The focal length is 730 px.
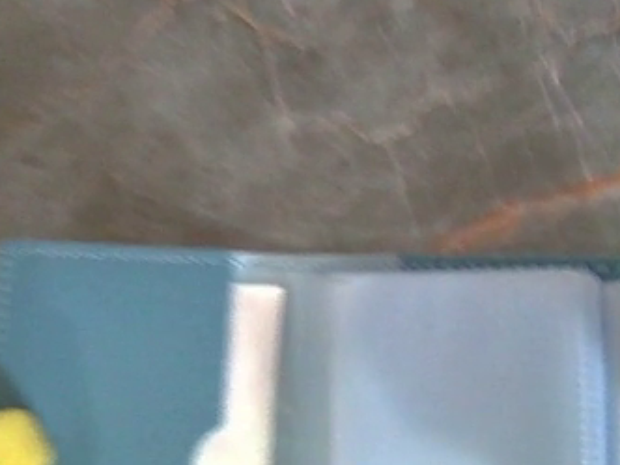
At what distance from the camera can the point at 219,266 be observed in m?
0.177

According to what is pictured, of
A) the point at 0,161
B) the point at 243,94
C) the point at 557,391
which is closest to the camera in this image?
the point at 557,391

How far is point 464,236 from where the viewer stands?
0.159 meters

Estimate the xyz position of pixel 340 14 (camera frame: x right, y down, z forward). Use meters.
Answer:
(0.007, -0.052, 0.179)

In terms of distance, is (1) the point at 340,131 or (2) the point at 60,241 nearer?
(1) the point at 340,131

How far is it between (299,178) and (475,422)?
71 mm

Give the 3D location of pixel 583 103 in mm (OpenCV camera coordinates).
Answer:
(57, -27, 152)

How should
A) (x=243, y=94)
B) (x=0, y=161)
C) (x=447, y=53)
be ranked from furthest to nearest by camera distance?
1. (x=0, y=161)
2. (x=243, y=94)
3. (x=447, y=53)

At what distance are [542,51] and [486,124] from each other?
1.9 centimetres

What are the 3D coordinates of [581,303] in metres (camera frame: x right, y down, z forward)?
(0.052, 0.014, 0.138)

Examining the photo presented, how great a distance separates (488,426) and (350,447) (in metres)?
0.030

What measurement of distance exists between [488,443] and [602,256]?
0.044 metres

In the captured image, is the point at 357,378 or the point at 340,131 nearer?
the point at 357,378

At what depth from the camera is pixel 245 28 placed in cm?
18.9

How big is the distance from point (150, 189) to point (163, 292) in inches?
1.30

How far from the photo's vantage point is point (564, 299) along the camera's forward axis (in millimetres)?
139

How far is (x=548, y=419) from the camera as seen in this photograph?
0.137m

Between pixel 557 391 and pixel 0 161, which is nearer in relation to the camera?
pixel 557 391

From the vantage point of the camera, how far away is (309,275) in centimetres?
17.0

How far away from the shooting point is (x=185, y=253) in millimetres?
184

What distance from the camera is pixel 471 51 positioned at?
0.164 m

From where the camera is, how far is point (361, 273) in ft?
0.533

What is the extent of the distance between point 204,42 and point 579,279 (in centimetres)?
11.3
